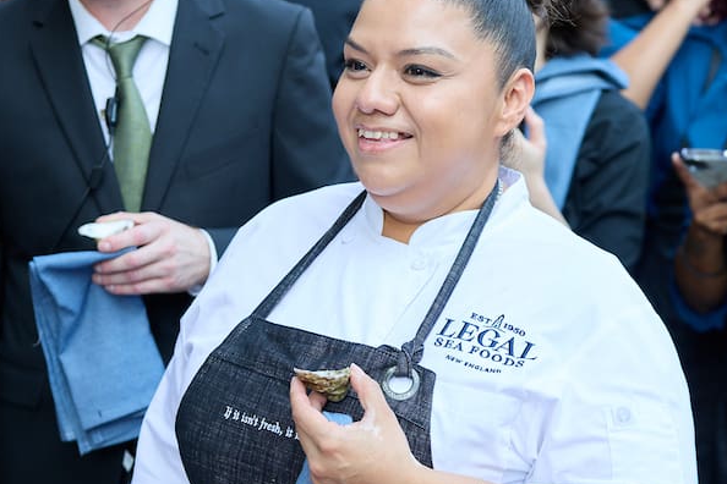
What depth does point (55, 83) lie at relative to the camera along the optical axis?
3.02 metres

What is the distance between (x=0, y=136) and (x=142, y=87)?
0.31m

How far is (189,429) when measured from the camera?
2241mm

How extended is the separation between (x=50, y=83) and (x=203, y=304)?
850 mm

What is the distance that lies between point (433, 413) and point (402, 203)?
13.8 inches

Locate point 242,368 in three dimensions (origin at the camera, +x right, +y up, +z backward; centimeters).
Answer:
(-18, -19, -221)

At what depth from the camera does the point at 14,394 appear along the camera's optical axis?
3077 mm

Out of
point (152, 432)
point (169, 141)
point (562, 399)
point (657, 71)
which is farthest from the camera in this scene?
point (657, 71)

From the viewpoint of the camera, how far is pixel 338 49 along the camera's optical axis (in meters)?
4.29

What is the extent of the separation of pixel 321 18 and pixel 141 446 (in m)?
2.13

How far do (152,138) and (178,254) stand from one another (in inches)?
12.4

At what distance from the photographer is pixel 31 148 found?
9.82ft

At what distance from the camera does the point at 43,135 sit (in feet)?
9.83

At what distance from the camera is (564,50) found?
387cm

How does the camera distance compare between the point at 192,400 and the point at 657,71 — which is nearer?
the point at 192,400

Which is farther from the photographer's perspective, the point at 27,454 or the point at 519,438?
the point at 27,454

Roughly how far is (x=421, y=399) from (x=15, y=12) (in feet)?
4.99

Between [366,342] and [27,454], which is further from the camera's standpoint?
[27,454]

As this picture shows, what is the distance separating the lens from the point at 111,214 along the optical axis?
9.54 feet

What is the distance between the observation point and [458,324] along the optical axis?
83.0 inches

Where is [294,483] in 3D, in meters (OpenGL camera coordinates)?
(-0.10, -0.35, -2.13)

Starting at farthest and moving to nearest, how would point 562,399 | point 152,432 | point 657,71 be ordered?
point 657,71
point 152,432
point 562,399

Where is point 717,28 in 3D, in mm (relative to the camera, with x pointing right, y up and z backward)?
(1097, 663, -4401)
